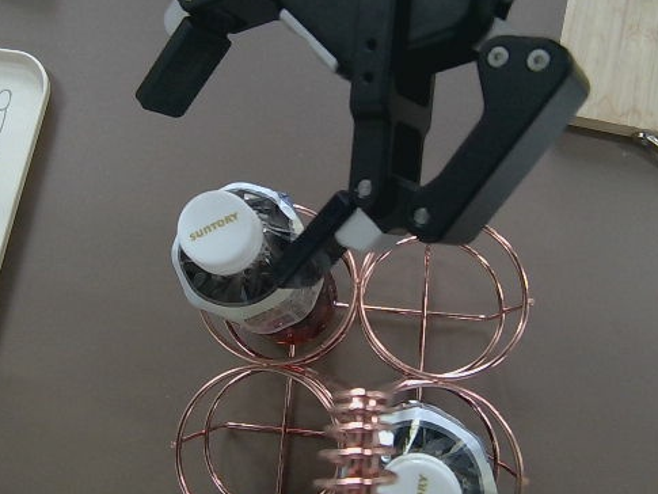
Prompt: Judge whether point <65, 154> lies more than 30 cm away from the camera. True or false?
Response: true

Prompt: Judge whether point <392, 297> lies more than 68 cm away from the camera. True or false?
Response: false

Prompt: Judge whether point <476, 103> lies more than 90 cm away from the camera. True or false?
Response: false

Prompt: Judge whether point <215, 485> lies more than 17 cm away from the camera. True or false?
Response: true

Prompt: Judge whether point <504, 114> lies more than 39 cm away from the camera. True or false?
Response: false

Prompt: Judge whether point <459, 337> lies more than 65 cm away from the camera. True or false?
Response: false

